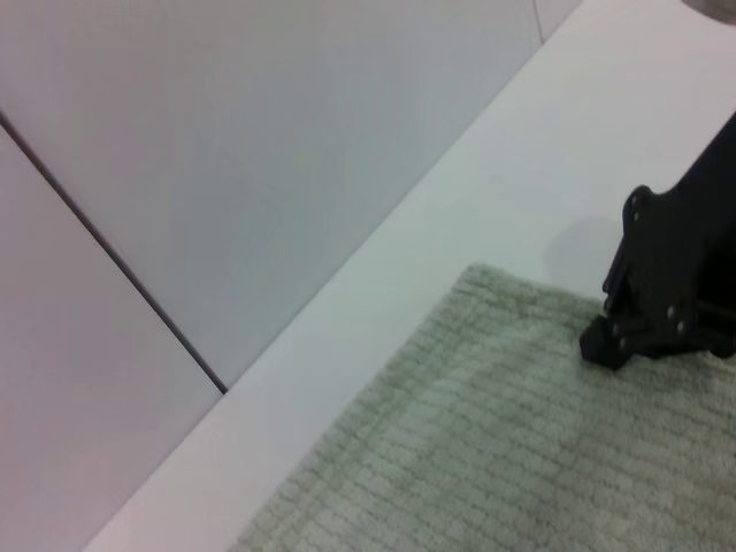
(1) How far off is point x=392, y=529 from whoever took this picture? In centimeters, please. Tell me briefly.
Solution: Estimated at 32.0cm.
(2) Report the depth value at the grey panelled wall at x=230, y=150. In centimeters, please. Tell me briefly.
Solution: 39.9cm from the camera.
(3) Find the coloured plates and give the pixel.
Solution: I don't see any coloured plates in this image.
